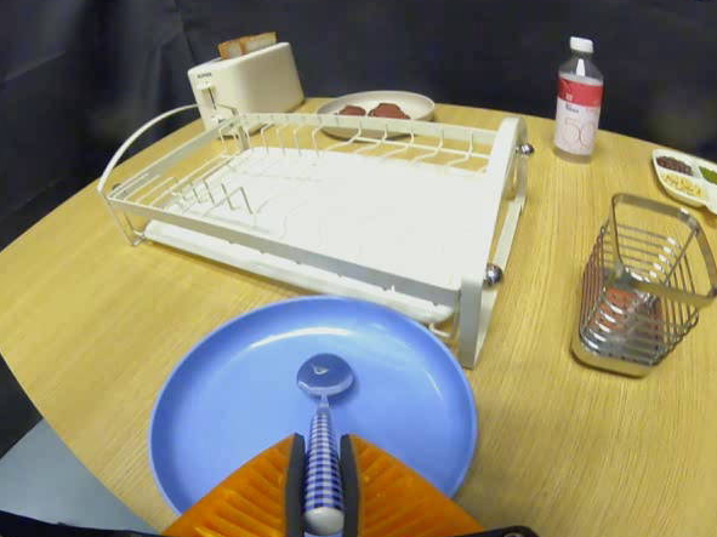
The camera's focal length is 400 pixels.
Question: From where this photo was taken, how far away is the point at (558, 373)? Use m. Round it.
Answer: approximately 0.24 m

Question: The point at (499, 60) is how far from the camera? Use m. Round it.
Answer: approximately 0.60 m

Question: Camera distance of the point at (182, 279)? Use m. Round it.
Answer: approximately 0.35 m

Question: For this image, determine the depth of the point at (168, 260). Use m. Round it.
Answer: approximately 0.38 m

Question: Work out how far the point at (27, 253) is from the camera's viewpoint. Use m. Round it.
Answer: approximately 0.44 m

